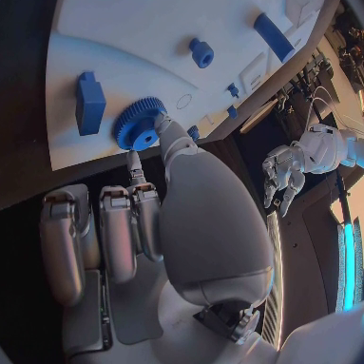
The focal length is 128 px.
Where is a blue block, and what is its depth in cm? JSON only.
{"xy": [90, 103], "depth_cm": 5.3}
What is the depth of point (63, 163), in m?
0.106
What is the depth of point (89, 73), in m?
0.058
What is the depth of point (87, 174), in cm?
16.9
